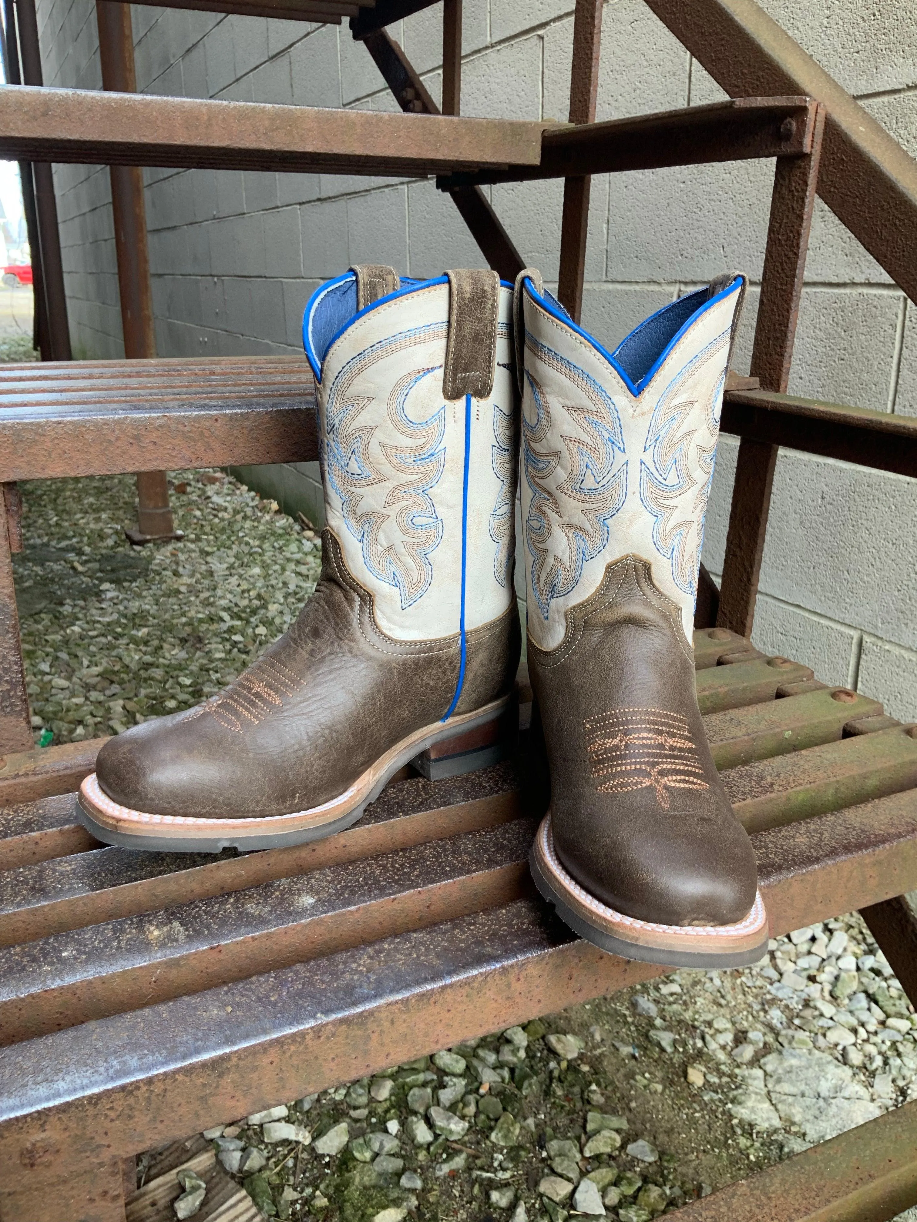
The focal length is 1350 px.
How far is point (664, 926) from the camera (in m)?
0.58
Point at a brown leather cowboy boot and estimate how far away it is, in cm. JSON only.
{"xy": [630, 628], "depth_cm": 69.1}
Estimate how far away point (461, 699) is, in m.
0.74
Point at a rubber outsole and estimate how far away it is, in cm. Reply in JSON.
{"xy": [267, 836], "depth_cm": 64.6}
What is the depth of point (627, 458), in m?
0.68
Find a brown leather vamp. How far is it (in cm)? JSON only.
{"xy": [306, 710], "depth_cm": 67.4}
